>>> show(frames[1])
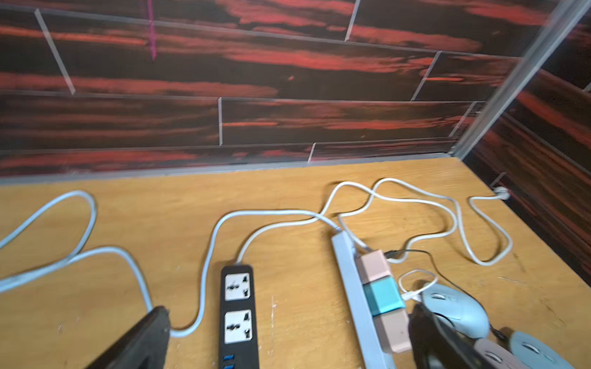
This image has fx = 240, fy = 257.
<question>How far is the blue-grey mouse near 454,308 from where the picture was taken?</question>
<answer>39.3 cm.</answer>
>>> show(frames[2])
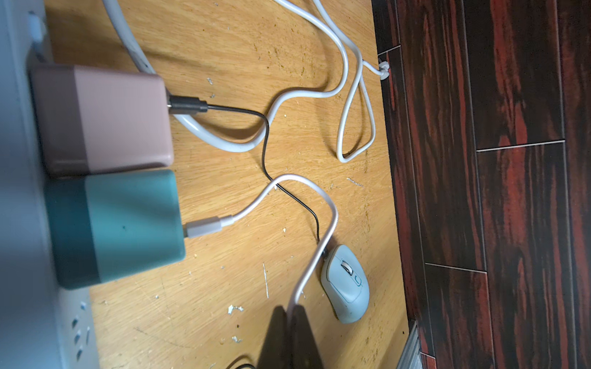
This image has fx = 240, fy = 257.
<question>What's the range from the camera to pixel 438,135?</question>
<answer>50.3 cm.</answer>
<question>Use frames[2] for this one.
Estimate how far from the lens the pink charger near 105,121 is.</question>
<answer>9.3 cm.</answer>
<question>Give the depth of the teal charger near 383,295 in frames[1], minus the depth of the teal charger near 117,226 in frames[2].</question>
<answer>25.3 cm.</answer>
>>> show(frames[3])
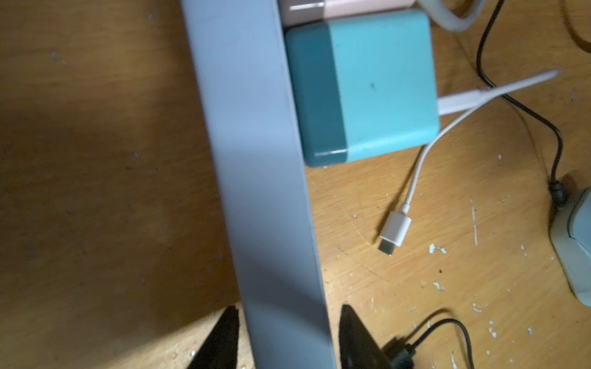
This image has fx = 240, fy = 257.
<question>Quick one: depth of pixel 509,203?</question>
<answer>19.3 cm.</answer>
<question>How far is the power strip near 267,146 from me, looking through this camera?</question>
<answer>6.6 cm.</answer>
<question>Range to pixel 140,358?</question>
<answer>10.1 cm.</answer>
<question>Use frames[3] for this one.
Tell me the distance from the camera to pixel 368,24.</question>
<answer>7.0 cm.</answer>
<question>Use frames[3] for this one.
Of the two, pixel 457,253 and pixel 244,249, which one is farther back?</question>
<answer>Pixel 457,253.</answer>
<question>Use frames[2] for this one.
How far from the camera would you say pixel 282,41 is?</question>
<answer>26.5 cm.</answer>
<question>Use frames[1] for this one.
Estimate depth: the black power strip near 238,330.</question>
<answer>31.3 cm.</answer>
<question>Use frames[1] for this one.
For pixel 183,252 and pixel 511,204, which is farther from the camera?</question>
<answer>Pixel 511,204.</answer>
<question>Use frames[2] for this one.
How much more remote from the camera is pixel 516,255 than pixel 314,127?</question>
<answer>15.9 cm.</answer>
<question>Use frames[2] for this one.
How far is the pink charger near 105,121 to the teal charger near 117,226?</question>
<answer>4.0 cm.</answer>
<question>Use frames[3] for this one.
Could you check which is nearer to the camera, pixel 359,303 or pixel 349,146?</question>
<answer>Pixel 349,146.</answer>
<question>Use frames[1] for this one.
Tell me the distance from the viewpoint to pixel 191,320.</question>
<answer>33.5 cm.</answer>
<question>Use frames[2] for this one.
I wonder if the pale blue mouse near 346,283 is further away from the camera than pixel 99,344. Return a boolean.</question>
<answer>True</answer>
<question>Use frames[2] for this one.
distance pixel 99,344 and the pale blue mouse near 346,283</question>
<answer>23.9 cm.</answer>
